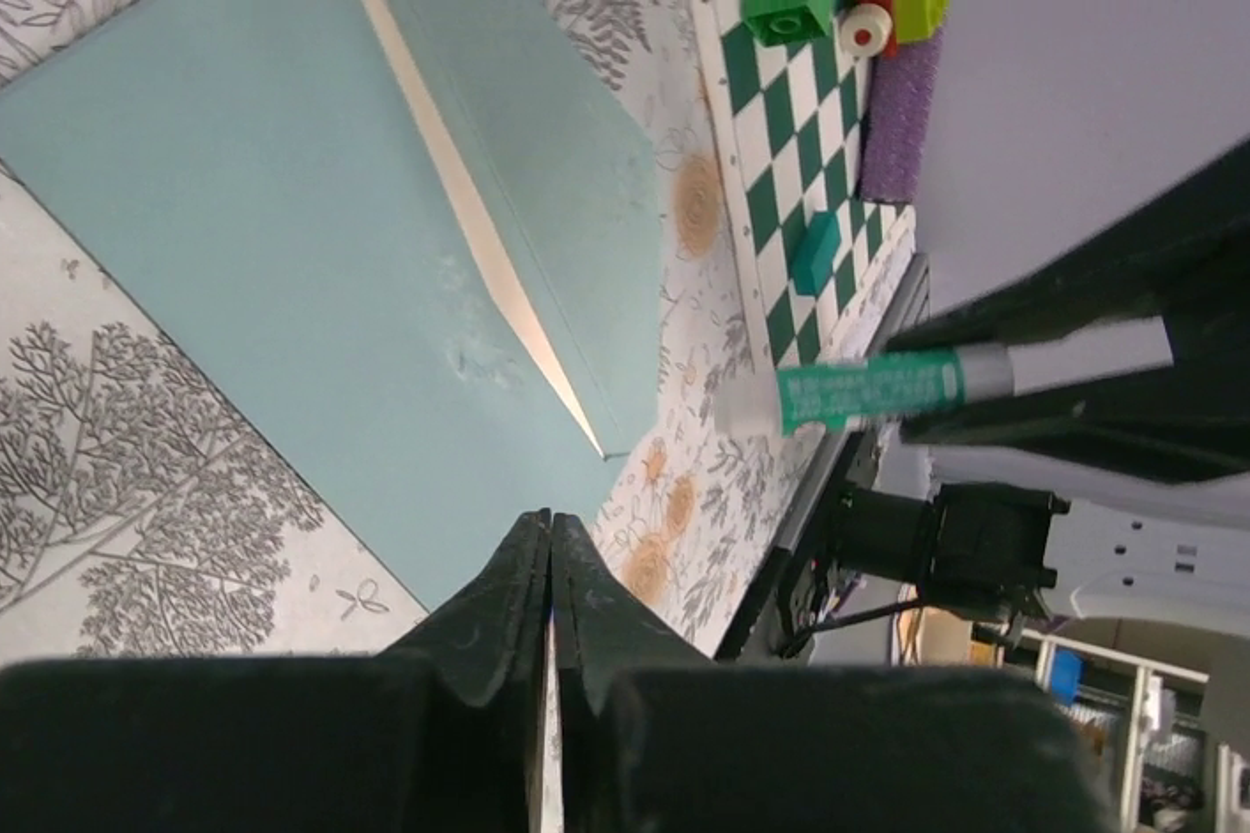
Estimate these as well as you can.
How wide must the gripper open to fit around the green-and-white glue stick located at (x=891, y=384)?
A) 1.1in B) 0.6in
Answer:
B
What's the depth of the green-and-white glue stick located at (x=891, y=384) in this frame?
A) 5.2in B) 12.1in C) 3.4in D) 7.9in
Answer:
D
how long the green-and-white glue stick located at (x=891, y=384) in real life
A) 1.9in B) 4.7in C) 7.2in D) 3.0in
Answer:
D
